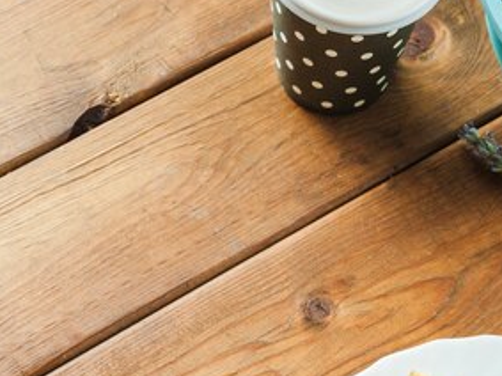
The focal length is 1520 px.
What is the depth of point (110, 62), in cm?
82.8
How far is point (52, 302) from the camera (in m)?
0.78
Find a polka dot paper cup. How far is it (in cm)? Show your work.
Position in the image: (332, 62)
Opposite edges: (275, 48), (392, 75)
Size in the image = √((392 − 275)² + (75 − 48)²) = 120 px
Actual size ≈ 6.1 cm
Distance = focal length × actual size ÷ size in the image = 1520 × 6.1 ÷ 120 = 77.3 cm
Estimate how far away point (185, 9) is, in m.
0.84
